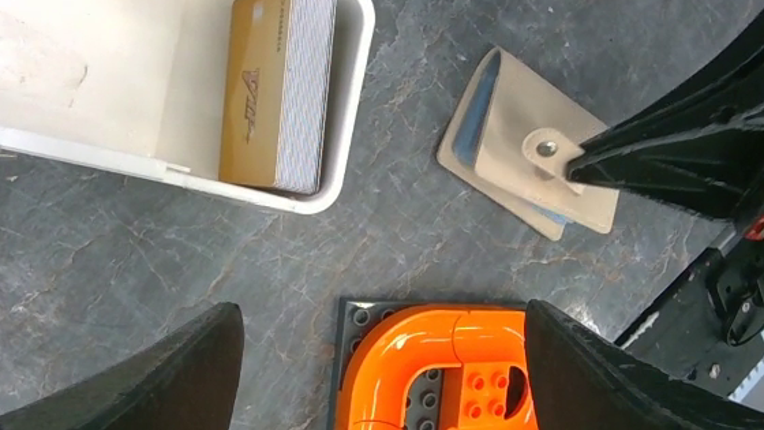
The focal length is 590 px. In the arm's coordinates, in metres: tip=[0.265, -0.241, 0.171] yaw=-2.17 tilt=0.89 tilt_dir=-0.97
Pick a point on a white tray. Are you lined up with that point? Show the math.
White tray: at (15, 27)
Spot straight below the gripper: (250, 255)
Gap right in the picture ≈ -0.096 m
Gap up in the picture ≈ 0.099 m
Picture right, in the arm's axes = (cos(yaw), sin(yaw)) = (cos(-2.17), sin(-2.17)) = (-0.564, -0.826)
Picture up, in the arm's axes = (-sin(yaw), cos(yaw)) = (0.826, -0.564)
Move = gap right × picture right + gap up × picture up = -0.096 × (-0.564, -0.826) + 0.099 × (0.826, -0.564) = (0.136, 0.023) m
New position = tip + move = (0.265, -0.241) + (0.136, 0.023) = (0.401, -0.218) m
Distance to move = √(0.136² + 0.023²) = 0.138 m
Lined up (within 0.02 m)? 0.138 ≥ 0.02, so no
